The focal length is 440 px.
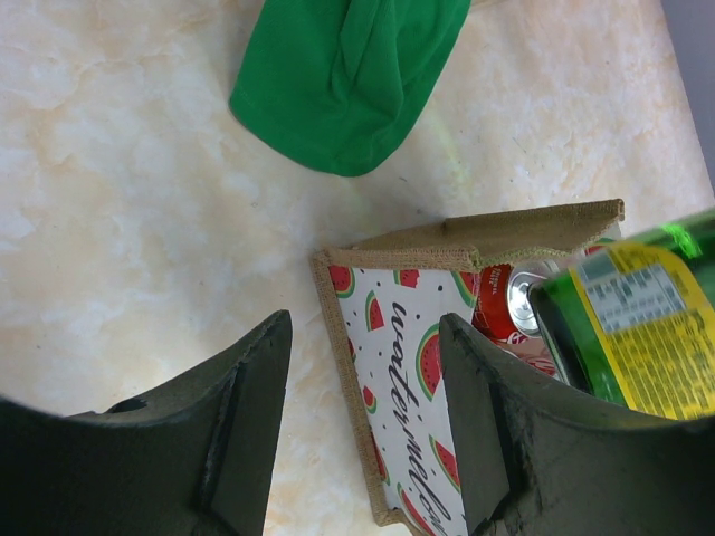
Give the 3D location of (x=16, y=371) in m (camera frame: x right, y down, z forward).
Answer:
(-0.186, 0.055, 0.231)

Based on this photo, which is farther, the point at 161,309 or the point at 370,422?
the point at 370,422

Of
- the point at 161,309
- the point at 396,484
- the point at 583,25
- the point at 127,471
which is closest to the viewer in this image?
the point at 127,471

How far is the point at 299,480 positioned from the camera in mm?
312

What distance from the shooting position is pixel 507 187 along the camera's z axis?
0.427 meters

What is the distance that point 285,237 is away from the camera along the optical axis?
1.015ft

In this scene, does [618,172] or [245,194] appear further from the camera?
[618,172]

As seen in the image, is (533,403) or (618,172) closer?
(533,403)

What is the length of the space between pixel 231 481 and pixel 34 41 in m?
0.274

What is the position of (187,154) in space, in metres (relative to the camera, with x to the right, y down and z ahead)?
(-0.112, -0.073, 0.277)

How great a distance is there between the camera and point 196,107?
28.0 centimetres

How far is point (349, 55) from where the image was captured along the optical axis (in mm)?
264

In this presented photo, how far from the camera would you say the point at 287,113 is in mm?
299

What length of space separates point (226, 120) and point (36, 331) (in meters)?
0.168

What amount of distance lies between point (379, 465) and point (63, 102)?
31.9cm

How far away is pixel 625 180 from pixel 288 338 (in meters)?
0.537

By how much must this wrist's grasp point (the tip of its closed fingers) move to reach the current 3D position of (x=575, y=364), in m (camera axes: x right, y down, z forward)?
(0.069, 0.012, -0.007)

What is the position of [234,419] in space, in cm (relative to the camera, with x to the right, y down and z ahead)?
(-2.6, 3.0, 8.8)

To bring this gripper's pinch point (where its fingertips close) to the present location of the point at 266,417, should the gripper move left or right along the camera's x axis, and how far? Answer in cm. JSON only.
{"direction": "left", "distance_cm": 2.6}

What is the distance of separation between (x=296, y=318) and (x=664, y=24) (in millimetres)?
655

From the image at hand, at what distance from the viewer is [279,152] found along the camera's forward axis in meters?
0.307

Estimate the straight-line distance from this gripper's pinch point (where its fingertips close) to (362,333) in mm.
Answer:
149

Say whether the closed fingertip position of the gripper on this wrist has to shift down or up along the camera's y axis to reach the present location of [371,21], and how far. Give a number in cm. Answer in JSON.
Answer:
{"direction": "up", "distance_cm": 15.0}

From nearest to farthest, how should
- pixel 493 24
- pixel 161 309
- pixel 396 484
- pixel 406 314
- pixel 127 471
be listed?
pixel 127 471, pixel 406 314, pixel 161 309, pixel 396 484, pixel 493 24

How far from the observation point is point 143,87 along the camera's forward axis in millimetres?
264

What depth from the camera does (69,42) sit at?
0.807ft
